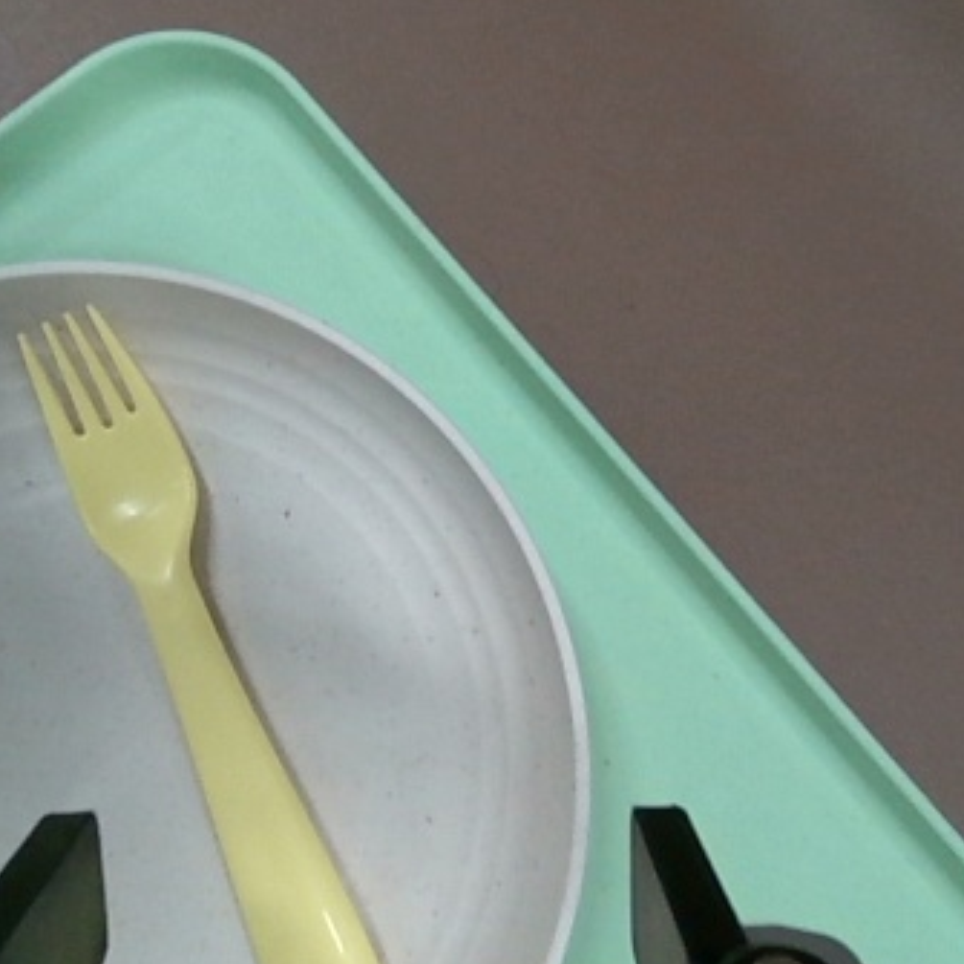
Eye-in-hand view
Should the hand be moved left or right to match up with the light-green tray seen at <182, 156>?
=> left
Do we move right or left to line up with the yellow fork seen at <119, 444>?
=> left
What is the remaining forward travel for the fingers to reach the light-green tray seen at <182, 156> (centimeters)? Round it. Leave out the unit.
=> 11
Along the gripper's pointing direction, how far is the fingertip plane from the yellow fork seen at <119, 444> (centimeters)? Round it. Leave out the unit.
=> 8
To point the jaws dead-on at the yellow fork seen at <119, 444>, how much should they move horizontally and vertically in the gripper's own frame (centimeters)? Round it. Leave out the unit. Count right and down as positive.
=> -6, -5
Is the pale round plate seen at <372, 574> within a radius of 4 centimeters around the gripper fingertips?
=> No
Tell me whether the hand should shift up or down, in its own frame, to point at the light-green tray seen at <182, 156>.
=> up
